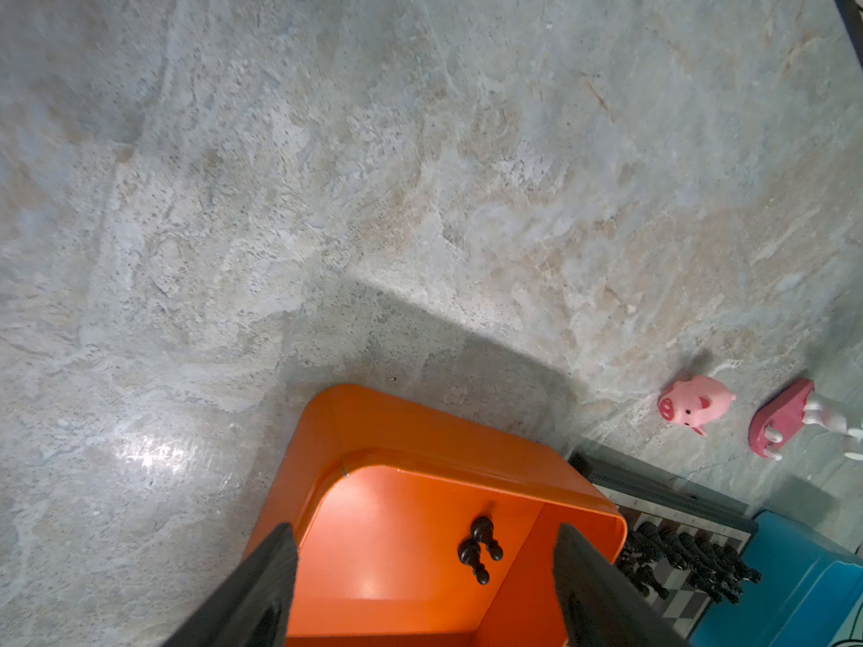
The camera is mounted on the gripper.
In this photo, the way the black pawn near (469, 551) must go, left or right, to reach the pink pig is right.
Side of the gripper the orange tray near (368, 508) is on (as seen in the image): left
